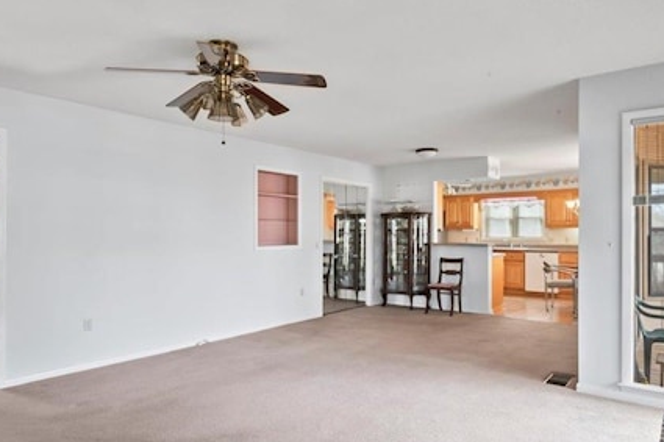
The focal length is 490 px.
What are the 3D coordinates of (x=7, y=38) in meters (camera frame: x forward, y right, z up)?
(3.16, -1.96, 1.10)

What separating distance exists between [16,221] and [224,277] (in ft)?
7.36

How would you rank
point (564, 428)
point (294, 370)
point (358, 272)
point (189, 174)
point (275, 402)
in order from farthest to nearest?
point (358, 272) > point (189, 174) > point (294, 370) > point (275, 402) > point (564, 428)

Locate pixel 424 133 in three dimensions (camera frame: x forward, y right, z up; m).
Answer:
(5.87, 1.10, 1.02)

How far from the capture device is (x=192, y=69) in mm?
3735

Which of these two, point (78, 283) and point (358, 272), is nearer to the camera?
point (78, 283)

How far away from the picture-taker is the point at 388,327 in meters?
6.38

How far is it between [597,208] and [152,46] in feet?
10.9

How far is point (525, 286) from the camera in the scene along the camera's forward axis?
31.9 ft

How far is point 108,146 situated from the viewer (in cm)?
487

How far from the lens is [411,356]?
4797 mm

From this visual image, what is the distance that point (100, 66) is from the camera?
3.64 m

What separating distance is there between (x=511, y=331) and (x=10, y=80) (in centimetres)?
570

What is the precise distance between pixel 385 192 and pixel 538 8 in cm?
608

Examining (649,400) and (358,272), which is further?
(358,272)

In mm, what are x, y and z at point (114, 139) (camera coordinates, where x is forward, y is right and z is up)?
(4923, -2089, 771)

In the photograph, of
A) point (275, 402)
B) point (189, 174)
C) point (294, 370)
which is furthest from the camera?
point (189, 174)

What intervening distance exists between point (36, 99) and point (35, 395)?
246 centimetres

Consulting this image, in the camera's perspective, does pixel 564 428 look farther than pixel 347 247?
No

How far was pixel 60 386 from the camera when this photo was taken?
159 inches

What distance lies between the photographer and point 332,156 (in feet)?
24.9

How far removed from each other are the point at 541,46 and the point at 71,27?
284 centimetres

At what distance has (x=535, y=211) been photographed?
32.9 feet
